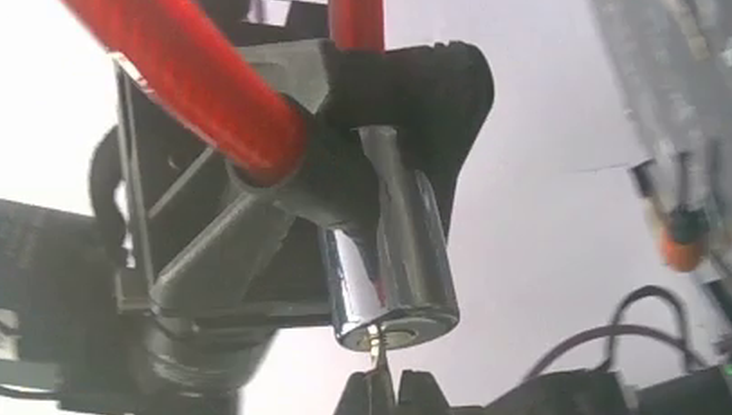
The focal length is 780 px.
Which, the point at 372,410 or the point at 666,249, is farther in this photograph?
the point at 666,249

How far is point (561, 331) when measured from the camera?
0.73 m

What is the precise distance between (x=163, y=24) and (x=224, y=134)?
0.82 inches

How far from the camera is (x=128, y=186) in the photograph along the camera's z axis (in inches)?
8.65

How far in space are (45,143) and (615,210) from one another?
520 mm

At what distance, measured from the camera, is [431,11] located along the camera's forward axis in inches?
25.71

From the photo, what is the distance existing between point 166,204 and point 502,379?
0.60 metres

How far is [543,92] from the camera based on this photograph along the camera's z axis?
660 millimetres

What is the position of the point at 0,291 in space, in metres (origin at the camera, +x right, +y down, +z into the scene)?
(-0.123, 0.029, 0.268)

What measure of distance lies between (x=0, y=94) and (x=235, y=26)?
21.24 inches

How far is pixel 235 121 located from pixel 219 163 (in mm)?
84

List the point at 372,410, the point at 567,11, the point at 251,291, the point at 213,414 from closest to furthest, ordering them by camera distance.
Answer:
the point at 372,410 → the point at 251,291 → the point at 213,414 → the point at 567,11

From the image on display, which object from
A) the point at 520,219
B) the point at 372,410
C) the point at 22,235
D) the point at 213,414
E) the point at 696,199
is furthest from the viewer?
the point at 520,219

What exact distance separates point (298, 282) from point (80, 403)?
0.14 meters

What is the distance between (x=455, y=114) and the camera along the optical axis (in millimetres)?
157

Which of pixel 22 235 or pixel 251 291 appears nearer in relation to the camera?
pixel 251 291

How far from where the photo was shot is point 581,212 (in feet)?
2.26

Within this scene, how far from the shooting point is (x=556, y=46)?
0.65 m

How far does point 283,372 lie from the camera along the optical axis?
30.29 inches

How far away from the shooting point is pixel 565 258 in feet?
2.31

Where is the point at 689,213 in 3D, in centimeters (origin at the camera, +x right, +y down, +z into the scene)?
(17.6, 0.3, 41.7)

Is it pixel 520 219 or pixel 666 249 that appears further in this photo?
pixel 520 219

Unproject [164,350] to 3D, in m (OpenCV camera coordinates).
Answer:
(-0.072, 0.052, 0.281)
